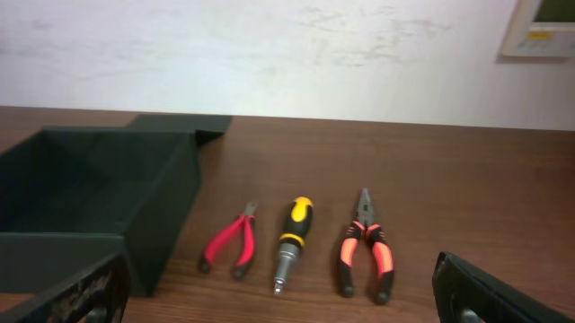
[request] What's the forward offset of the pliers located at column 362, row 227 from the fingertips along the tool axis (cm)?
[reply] 19.1 centimeters.
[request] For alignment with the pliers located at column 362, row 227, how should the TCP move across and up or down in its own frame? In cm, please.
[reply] Right by 8.5 centimeters, down by 13.0 centimeters.
